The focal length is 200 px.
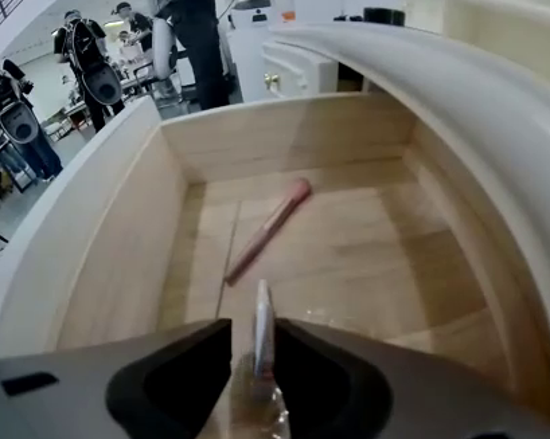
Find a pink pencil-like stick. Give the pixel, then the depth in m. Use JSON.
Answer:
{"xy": [270, 228], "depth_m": 0.166}

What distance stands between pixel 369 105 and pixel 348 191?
3.25 inches

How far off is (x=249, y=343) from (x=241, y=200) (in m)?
0.125

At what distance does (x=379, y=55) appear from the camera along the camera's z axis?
7.7cm

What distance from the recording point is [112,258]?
3.86 inches

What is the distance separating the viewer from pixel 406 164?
7.97 inches

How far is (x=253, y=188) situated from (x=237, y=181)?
21 mm

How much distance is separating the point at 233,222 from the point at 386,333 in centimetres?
14.6

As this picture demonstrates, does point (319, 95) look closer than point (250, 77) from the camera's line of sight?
Yes

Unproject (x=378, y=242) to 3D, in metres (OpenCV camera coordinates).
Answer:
(0.083, 0.018, 0.155)

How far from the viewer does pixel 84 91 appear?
138.0cm

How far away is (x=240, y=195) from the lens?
0.197 m

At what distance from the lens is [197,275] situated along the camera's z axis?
149 mm

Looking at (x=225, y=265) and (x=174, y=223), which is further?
(x=174, y=223)

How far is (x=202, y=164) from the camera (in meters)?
0.194

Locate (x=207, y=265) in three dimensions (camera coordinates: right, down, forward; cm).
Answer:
(-5.3, 3.7, 15.4)

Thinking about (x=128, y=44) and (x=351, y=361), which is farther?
(x=128, y=44)

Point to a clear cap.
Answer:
(261,336)

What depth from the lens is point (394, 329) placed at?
113 millimetres
